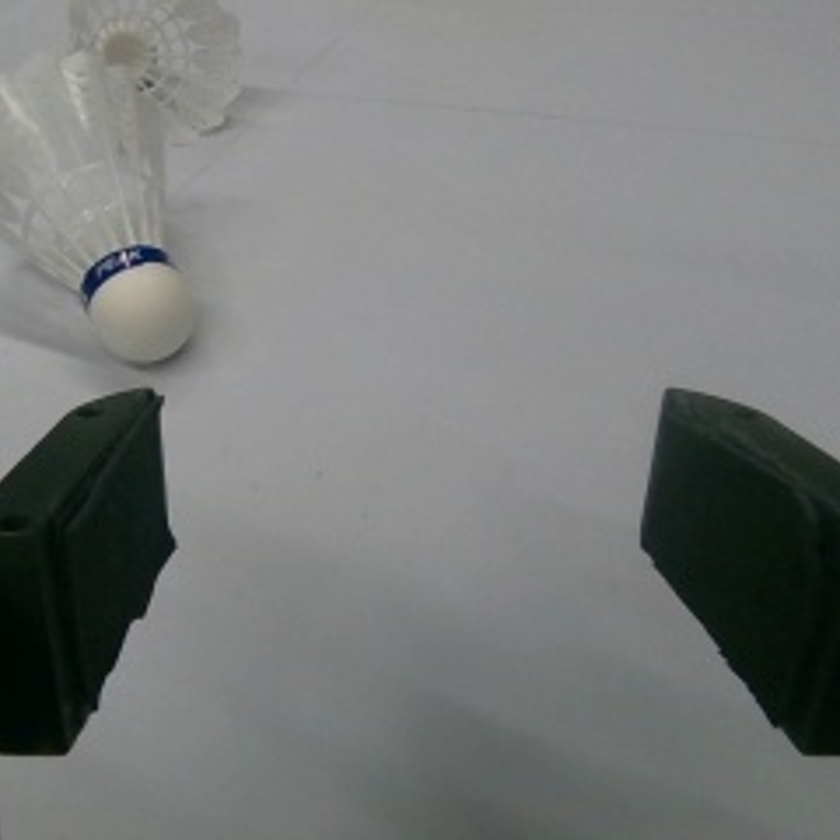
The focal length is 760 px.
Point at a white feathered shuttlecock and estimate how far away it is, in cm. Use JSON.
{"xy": [54, 155], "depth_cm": 19.1}
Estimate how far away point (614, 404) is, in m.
0.172
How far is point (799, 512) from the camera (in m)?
0.071
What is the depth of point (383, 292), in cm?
20.7
